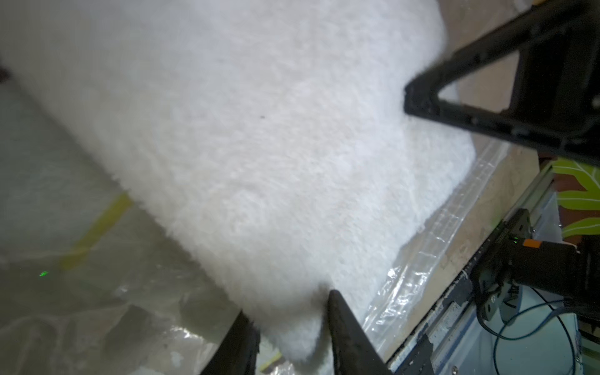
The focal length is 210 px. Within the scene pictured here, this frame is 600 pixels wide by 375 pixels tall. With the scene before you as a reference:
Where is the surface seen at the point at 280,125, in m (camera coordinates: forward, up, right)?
(0.071, 0.018, -0.006)

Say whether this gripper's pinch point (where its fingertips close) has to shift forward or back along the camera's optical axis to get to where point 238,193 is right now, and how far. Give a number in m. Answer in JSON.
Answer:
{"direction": "back", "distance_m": 0.029}

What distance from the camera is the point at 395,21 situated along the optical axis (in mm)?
93

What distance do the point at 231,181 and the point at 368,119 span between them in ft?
0.210

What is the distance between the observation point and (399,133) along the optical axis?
10.6 centimetres

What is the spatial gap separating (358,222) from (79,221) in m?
0.129

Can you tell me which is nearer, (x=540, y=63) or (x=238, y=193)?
(x=238, y=193)

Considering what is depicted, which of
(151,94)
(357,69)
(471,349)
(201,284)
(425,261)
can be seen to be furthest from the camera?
(471,349)

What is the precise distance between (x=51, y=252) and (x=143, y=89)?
9.3cm

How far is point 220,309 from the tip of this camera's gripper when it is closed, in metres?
0.060

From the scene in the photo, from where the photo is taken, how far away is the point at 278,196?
0.242ft

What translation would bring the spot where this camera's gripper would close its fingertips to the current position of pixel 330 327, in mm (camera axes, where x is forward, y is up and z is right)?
(-11, -4, 13)

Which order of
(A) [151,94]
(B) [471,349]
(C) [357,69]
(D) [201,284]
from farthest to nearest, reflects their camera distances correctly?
(B) [471,349]
(D) [201,284]
(C) [357,69]
(A) [151,94]

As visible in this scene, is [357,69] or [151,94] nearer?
[151,94]

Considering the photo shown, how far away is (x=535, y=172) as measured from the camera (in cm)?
41.4

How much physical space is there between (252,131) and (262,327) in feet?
0.225

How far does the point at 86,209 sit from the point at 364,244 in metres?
0.133

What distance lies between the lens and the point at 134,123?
0.180 ft

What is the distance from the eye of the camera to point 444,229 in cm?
24.9

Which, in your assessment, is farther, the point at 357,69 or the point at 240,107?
the point at 357,69

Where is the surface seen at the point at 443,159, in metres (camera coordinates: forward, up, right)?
(0.125, 0.014, 0.087)

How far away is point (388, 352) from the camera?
0.660 feet

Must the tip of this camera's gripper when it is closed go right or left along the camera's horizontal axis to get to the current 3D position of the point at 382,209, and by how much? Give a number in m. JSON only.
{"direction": "right", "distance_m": 0.043}

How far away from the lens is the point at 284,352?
3.27 inches

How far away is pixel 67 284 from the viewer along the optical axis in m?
0.095

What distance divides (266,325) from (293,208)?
44 millimetres

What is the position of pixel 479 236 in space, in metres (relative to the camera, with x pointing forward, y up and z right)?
(0.294, -0.068, 0.255)
